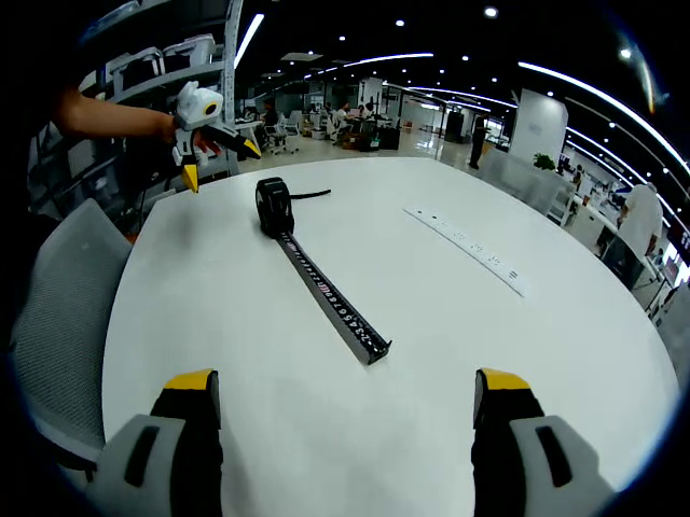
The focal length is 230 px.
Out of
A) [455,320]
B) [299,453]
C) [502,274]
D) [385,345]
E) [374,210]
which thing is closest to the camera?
[299,453]

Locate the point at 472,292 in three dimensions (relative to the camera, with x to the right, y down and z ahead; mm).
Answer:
(172, 36, 283)

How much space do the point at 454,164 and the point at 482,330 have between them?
15.627 ft

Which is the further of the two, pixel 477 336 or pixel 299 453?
pixel 477 336

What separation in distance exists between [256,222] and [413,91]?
6.929m

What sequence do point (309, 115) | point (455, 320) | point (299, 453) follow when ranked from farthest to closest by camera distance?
point (309, 115), point (455, 320), point (299, 453)

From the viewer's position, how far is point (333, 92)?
4.926 m

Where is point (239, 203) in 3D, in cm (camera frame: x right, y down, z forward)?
(-24.4, -14.1, 45.5)

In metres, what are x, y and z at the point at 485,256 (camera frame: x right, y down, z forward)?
(0.243, -0.017, 0.354)

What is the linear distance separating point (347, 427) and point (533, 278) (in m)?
0.391

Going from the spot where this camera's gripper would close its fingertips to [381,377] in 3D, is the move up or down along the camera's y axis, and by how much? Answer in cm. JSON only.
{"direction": "down", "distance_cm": 4.0}

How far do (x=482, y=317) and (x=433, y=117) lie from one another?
647.6 centimetres

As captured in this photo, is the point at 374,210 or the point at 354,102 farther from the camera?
the point at 354,102

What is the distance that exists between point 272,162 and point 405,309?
3.907m

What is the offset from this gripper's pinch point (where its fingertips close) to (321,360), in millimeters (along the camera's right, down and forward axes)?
(-30, 27, 76)

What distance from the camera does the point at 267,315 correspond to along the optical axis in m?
0.236

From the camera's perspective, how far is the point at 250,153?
1.107 ft

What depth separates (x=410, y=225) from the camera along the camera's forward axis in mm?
412

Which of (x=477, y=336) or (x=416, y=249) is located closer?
(x=477, y=336)

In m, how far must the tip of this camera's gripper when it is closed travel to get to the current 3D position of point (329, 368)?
0.079

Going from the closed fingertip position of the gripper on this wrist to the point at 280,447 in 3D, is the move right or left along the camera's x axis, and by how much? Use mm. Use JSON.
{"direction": "left", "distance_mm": 58}

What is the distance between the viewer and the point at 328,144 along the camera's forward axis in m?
4.573

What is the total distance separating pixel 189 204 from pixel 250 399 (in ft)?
1.674

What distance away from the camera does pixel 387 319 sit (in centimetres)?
24.3

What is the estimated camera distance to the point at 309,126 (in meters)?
4.896

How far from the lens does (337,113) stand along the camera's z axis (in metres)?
4.296

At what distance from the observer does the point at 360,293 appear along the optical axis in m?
0.271
